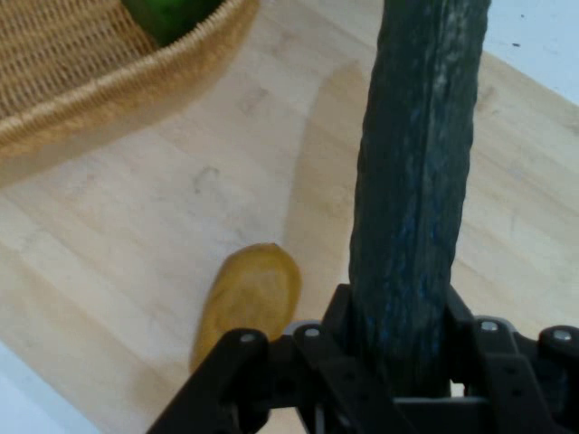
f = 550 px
Operator: does the point at (x=137, y=227) sit further than 10 in away from the lens
Robot: Yes
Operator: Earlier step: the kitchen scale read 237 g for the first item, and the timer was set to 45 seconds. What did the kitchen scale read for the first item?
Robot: It read 237 g.
Operator: quick q: the spot at (x=81, y=170) under 20 in from the cam?
Robot: Yes
Operator: What's the 3D distance the point at (x=137, y=227) to the point at (x=173, y=14)? Use inches.
Robot: 5.3 in
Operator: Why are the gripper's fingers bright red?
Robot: The gripper's fingers are black, not red.
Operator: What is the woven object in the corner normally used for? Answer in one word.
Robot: Storage
Operator: Distance of the long dark green cucumber at (x=416, y=173) from the lens? Use inches.
Robot: 5.8 in
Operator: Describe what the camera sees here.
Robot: A black gripper holds a long, dark green vegetable above a light wooden surface. A smooth yellowish-brown item lies on the wood nearby. Part of a woven container with something green inside shows in the upper left corner.
